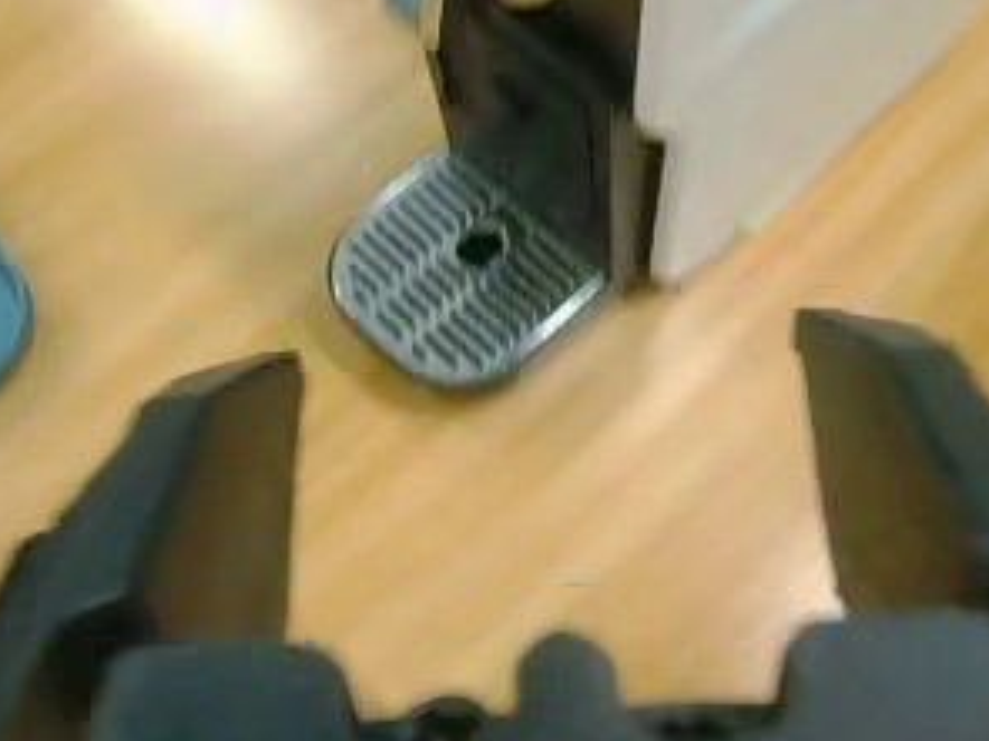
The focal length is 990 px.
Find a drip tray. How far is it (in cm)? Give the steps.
Pixel: (447, 273)
Edges: (366, 211), (537, 347)
Size in the image = √((537 - 366)² + (347 - 211)²) = 218 px
Actual size ≈ 8.1 cm
Depth = focal length · actual size / size in the image = 990 · 8.1 / 218 = 36.8 cm
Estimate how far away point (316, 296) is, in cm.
37.5
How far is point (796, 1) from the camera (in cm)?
26.2
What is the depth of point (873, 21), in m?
0.32
